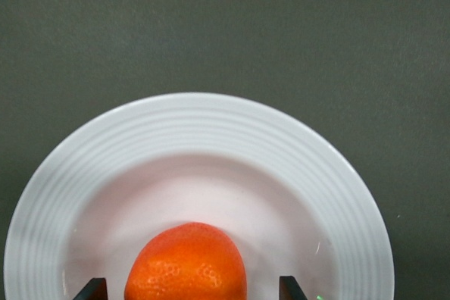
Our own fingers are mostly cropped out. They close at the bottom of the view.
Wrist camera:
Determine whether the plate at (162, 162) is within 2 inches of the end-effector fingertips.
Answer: no
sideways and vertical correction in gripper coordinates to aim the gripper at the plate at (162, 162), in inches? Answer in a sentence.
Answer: In the end effector's frame, pointing the fingers straight at the plate at (162, 162) calls for a shift of 0.7 inches left and 2.9 inches up.
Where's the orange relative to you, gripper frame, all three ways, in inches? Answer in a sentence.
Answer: Relative to the jaws and in their own frame, the orange is 0.1 inches left, 0.7 inches up and 1.2 inches back.
